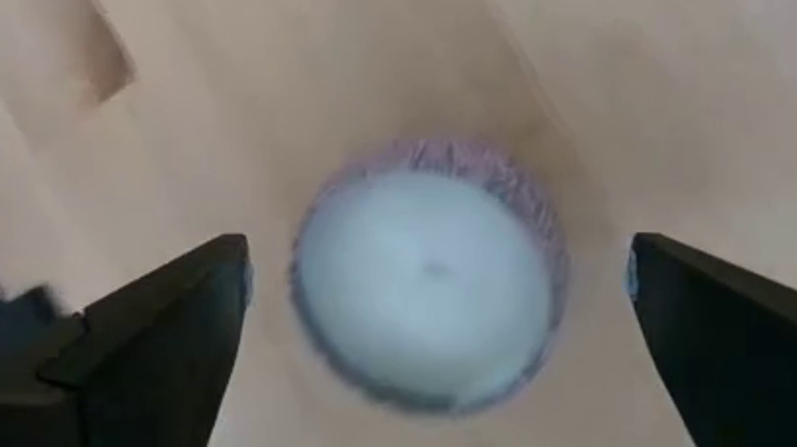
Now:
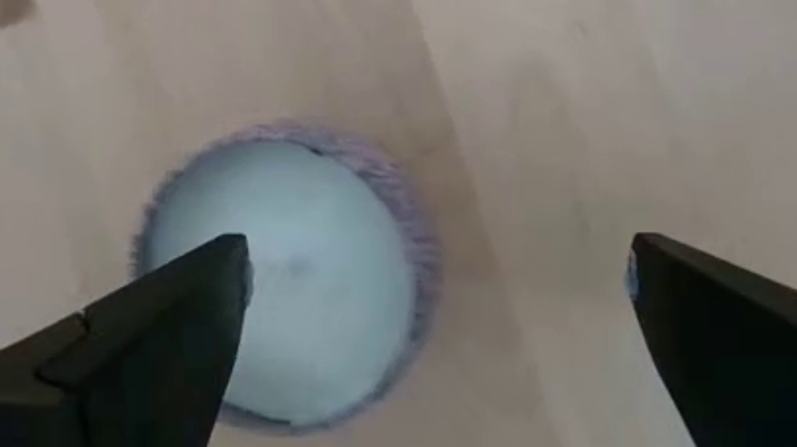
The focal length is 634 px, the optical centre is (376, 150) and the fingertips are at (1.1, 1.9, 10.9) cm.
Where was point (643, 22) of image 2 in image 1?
out of view
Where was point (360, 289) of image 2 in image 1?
[497, 284]
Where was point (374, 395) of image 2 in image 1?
[524, 373]
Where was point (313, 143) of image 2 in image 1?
[437, 167]
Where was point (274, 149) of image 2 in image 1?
[400, 178]
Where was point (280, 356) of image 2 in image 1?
[430, 345]
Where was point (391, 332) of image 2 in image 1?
[534, 318]
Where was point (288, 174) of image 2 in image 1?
[415, 197]
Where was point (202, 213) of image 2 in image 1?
[339, 238]
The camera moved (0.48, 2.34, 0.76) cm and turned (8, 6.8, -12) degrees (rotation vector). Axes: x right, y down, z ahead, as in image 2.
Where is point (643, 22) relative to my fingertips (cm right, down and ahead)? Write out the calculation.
In image 1: out of view, so can't triangulate
Estimated depth ≈ 14.0 cm
Right of the camera = (x - centre x) * depth / focal length = (643 - 376) * 14.0 / 634 = 5.9 cm
Down from the camera = (y - centre y) * depth / focal length = (22 - 150) * 14.0 / 634 = -2.8 cm
Offset = (right, down, depth) - fingertips = (5.9, -2.8, 14.0) - (1.1, 1.9, 10.9) = (4.8, -4.7, 3.1) cm
Between the fingers? no
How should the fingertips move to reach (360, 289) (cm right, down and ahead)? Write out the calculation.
In image 1: (497, 284)
Lens distortion: small
With the camera's turn undone = (497, 284) rotated by (-8, -6.8, 12) degrees = (384, 392)
Shift in y = 392 - 289 = 103 px
Pixels from centre = 392 - 150 = 242 px
Depth = (focal length * move down - pixels from centre * move ahead) / shift = (634 * 2.34 - 242 * 0.76) / 103 = (1483.56 - 183.92) / 103 = 1299.64 / 103 = 12.6 cm
Right of the camera = (x - centre x) * depth / focal length = (360 - 376) * 12.6 / 634 = -0.3 cm
Down from the camera = (y - centre y) * depth / focal length = (289 - 150) * 12.6 / 634 = 2.8 cm
Offset = (right, down, depth) - fingertips = (-0.3, 2.8, 12.6) - (1.1, 1.9, 10.9) = (-1.4, 0.9, 1.7) cm
Between the fingers? maybe
